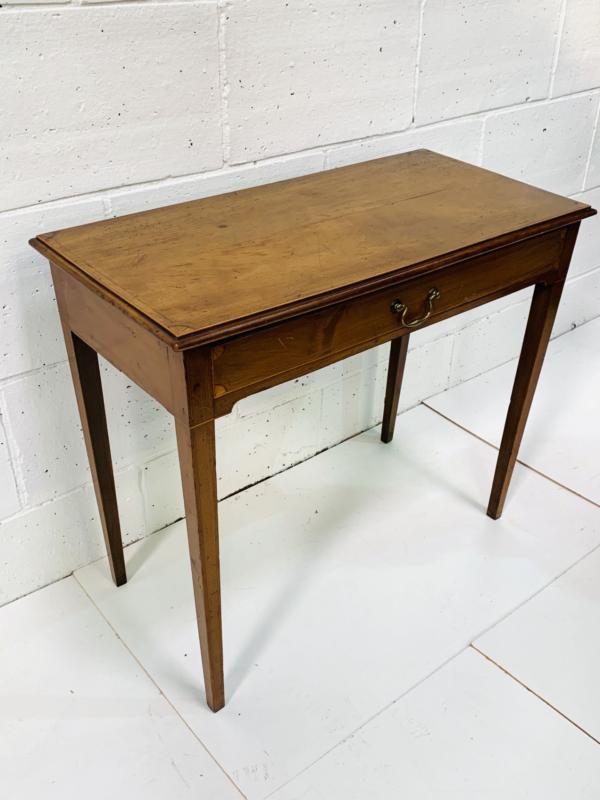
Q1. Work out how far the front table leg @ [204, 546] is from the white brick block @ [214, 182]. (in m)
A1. 0.72 meters

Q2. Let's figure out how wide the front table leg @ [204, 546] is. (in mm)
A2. 41 millimeters

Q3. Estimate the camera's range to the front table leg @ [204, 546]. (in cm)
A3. 182 centimeters

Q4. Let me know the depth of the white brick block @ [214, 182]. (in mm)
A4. 2171 millimeters

